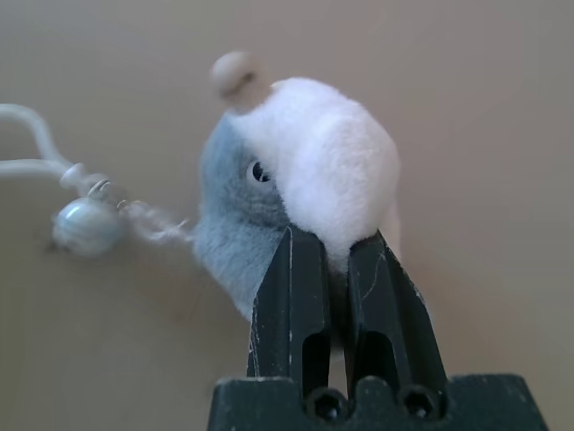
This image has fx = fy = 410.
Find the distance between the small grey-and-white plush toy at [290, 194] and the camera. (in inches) 4.4 inches
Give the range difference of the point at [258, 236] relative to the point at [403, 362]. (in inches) 2.0 inches
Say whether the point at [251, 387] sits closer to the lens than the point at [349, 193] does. yes
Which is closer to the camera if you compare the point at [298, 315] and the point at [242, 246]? the point at [298, 315]
